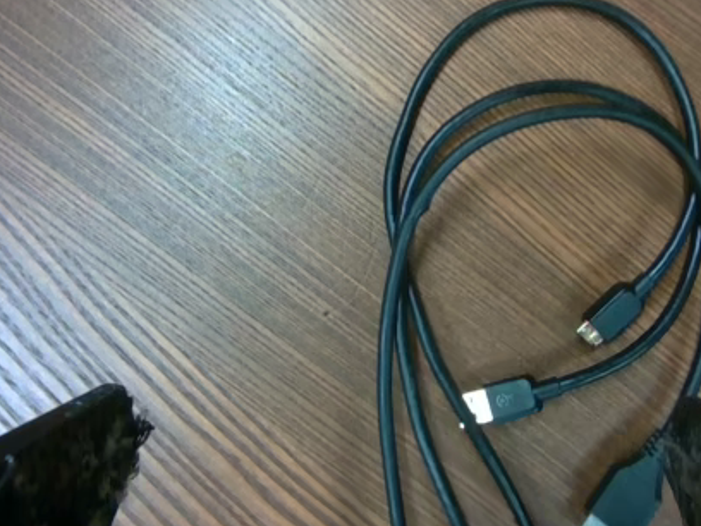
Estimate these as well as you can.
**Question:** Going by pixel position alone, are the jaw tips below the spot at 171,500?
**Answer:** no

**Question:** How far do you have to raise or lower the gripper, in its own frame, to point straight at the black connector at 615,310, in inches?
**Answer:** down by 2.1 in

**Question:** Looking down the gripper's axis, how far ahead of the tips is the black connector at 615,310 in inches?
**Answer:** roughly 4.2 in

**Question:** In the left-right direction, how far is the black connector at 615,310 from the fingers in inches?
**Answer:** right by 3.2 in

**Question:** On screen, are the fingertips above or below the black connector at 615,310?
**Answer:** below

